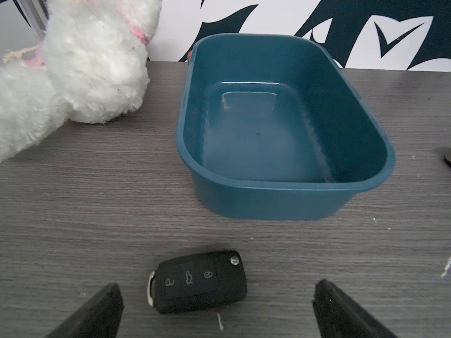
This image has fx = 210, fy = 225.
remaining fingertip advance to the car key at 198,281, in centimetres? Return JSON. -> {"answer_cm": 3.5}
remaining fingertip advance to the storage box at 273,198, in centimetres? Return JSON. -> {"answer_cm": 6.6}
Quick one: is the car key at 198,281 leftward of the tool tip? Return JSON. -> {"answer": true}
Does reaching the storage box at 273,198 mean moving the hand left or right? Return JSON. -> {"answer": "right"}
